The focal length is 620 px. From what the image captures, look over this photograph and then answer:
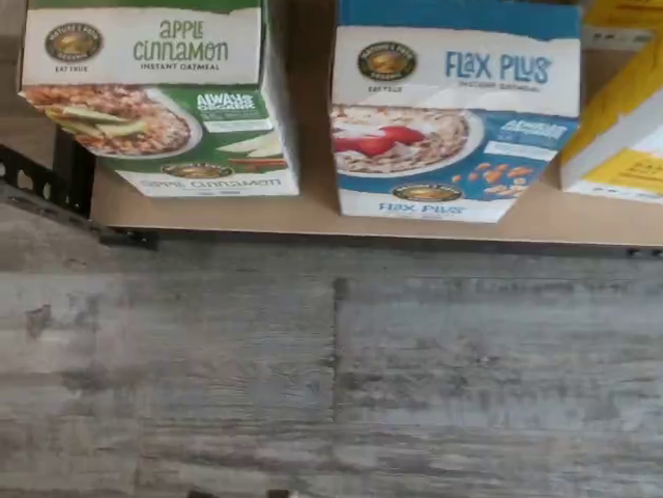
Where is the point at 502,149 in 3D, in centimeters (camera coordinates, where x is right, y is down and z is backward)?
(9.1, -6.1, -34.9)

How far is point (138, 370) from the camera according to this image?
58.3cm

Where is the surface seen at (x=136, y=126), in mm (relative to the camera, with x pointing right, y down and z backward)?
(-115, -76, -354)

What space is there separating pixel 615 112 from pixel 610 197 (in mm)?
117

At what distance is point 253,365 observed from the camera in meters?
0.578

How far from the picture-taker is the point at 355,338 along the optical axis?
57.5 cm

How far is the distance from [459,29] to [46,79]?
21.0 centimetres

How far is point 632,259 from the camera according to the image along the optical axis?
1.877 feet

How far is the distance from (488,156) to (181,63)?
6.90 inches

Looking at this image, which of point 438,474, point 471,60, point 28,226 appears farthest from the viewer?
point 28,226

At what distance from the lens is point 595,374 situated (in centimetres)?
56.1

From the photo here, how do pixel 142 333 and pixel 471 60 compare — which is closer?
pixel 471 60

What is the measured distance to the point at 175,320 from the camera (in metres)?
0.587

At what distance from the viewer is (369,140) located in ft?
1.138

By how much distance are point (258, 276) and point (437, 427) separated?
0.703ft

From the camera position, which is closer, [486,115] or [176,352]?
[486,115]

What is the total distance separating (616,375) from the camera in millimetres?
560

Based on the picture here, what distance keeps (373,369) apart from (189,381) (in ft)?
0.561

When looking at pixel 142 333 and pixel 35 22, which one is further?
pixel 142 333

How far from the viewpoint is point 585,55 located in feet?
1.707

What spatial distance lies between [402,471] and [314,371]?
0.385ft

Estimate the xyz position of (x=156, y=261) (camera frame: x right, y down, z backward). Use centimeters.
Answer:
(-17.5, 0.2, -59.5)

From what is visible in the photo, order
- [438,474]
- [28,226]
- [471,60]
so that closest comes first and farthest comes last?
[471,60]
[438,474]
[28,226]
